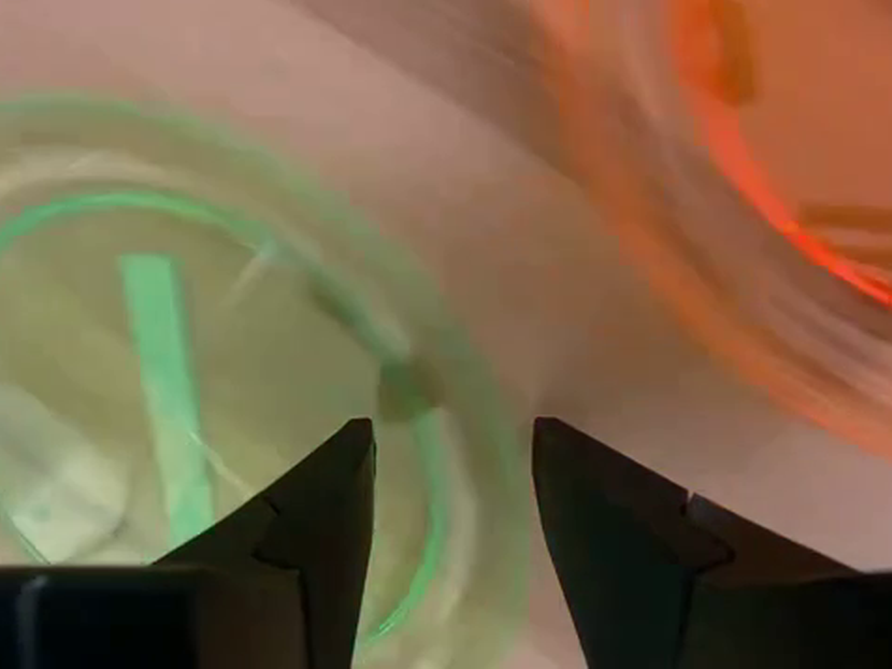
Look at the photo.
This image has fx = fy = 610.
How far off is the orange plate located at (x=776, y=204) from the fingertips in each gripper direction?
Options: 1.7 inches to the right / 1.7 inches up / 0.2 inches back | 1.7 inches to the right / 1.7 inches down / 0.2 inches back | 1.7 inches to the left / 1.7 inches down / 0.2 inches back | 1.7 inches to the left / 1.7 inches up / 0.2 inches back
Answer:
1.7 inches to the right / 1.7 inches up / 0.2 inches back
